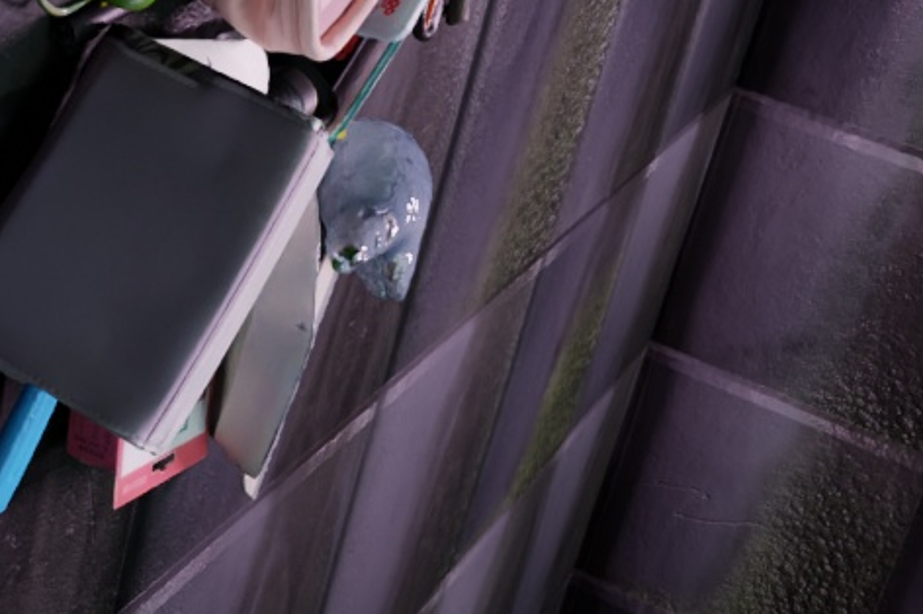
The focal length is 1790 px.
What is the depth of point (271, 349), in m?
1.181
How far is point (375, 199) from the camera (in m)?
1.327
